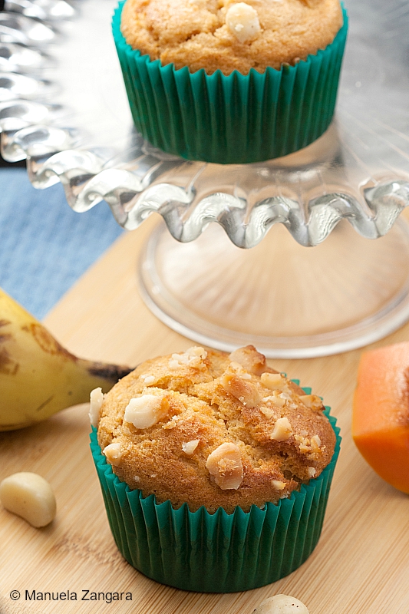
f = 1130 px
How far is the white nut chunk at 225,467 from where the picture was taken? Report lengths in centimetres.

30.2 centimetres, roughly.

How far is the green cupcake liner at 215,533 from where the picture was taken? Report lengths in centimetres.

30.7 centimetres, roughly.

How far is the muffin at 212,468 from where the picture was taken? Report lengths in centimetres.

30.3 centimetres, roughly.

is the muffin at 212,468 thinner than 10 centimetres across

yes

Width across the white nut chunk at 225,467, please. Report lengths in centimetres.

That'd be about 0.9 centimetres.

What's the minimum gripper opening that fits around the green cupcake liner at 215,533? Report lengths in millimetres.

It's about 62 millimetres across.

